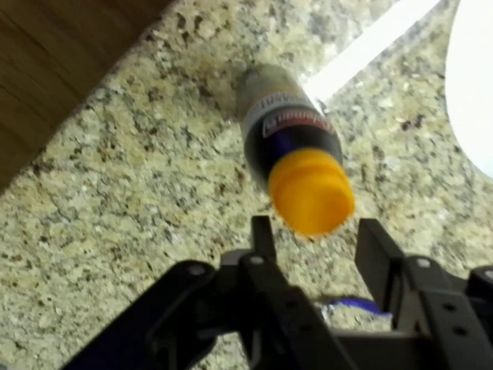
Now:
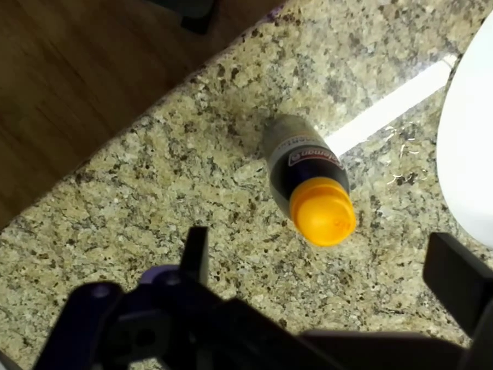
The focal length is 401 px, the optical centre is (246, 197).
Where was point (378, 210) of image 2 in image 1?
[382, 162]
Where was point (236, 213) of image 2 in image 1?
[222, 185]
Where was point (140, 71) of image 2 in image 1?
[104, 31]
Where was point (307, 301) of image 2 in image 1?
[312, 266]
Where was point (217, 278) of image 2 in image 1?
[211, 256]
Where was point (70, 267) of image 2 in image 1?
[49, 265]
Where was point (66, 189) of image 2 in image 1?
[26, 183]
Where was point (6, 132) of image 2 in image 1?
out of view
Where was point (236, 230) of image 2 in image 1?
[225, 203]
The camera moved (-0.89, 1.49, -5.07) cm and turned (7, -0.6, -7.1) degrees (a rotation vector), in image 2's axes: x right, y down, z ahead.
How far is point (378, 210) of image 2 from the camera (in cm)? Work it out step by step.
Same point in image 1: (382, 162)
Lens distortion: small
With the camera's turn undone = (382, 162) rotated by (-7, 0.6, 7.1) degrees = (387, 228)
Disparity in y = 228 - 210 = 18 px
Pixels from centre = 228 - 197 = 31 px
Depth = (focal length * move down - pixels from centre * move ahead) / disparity = (401 * 1.49 - 31 * (-5.07)) / 18 = (597.49 - (-157.17)) / 18 = 754.66 / 18 = 41.9 cm
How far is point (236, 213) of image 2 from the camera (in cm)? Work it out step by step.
Same point in image 1: (222, 185)
Lens distortion: small
With the camera's turn undone = (222, 185) rotated by (-7, 0.6, 7.1) degrees = (225, 231)
Disparity in y = 231 - 213 = 18 px
Pixels from centre = 231 - 197 = 34 px
Depth = (focal length * move down - pixels from centre * move ahead) / disparity = (401 * 1.49 - 34 * (-5.07)) / 18 = (597.49 - (-172.38)) / 18 = 769.87 / 18 = 42.8 cm
